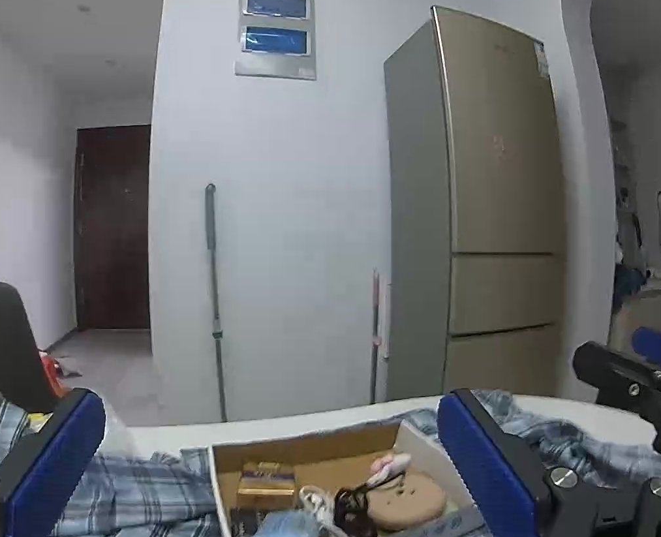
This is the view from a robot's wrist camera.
**Question:** Of pixel (273, 190) and pixel (309, 478), which has the smaller depth?
**Answer:** pixel (309, 478)

**Question:** Can you estimate how far pixel (258, 336) is from pixel (433, 77), in cm?
**Answer:** 113 centimetres

**Question:** Tell me how far into the scene pixel (439, 314) sits, measured from the camera. Give it in cm.
**Answer:** 127 centimetres

**Question:** What's the z-distance of pixel (258, 336) from the camera, in cm?
**Answer:** 151 centimetres

**Question:** Estimate depth: pixel (187, 342). Give it in cm.
**Answer:** 143 centimetres

**Question:** How do pixel (433, 77) and pixel (56, 151) compare, which is closer to the camera?
**Answer:** pixel (433, 77)

